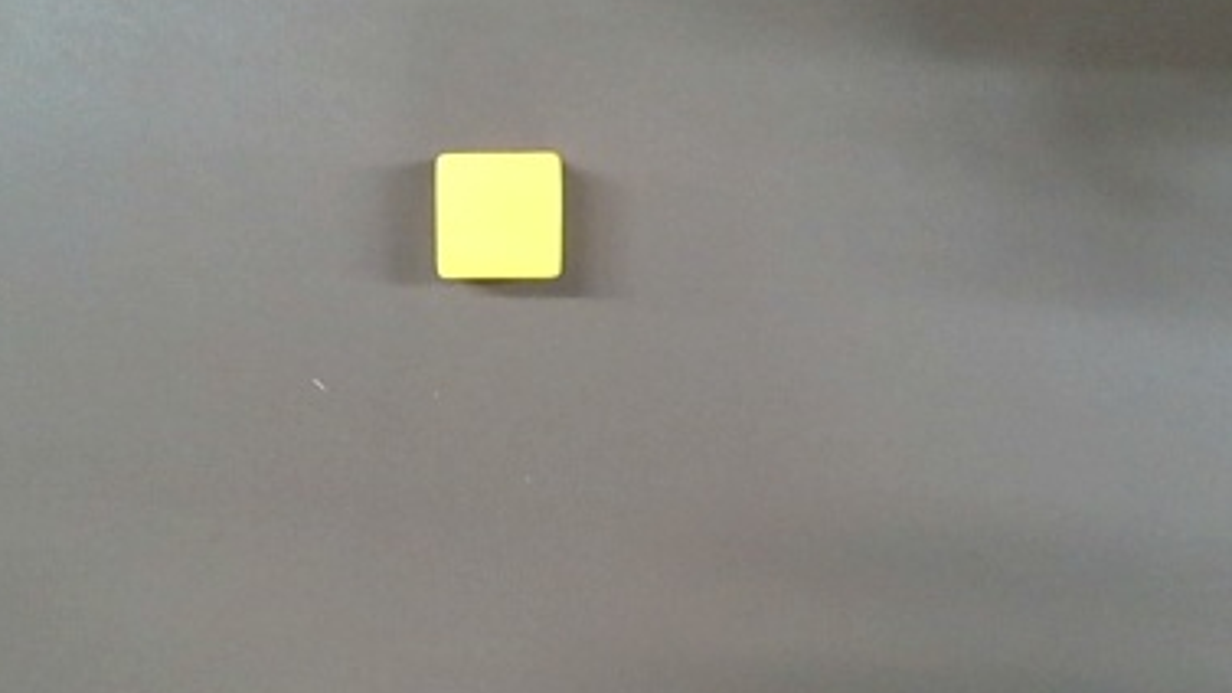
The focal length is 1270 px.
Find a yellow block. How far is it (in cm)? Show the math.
Location: (495, 197)
Opposite edges: (436, 215), (560, 215)
Span in the image = 560 - 436 = 124 px
True span ≈ 4.9 cm
Distance from the camera = focal length × true span / span in the image = 1270 × 4.9 / 124 = 50.2 cm
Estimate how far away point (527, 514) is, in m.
0.574
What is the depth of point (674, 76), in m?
0.545
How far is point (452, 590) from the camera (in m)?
0.579
